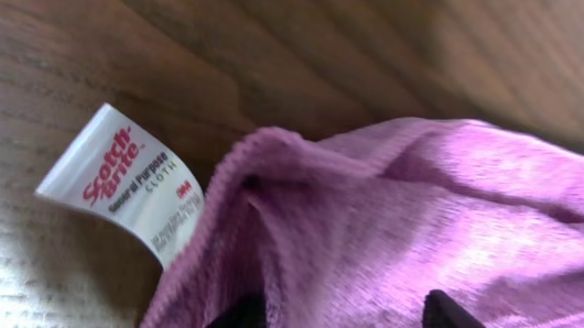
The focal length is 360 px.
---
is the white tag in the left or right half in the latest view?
Left.

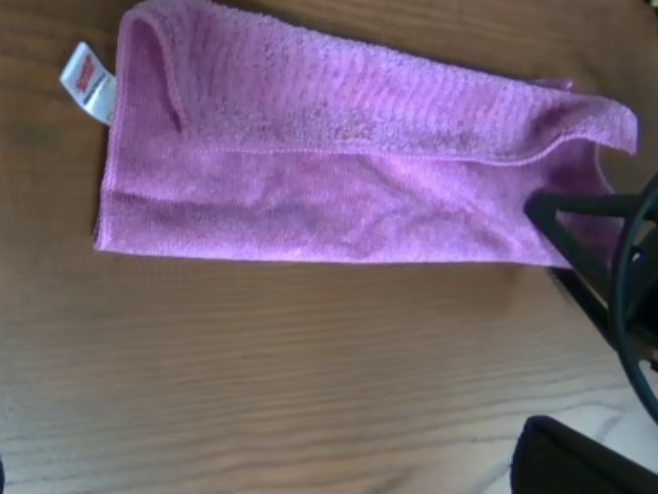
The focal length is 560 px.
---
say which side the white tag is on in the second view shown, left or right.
Left.

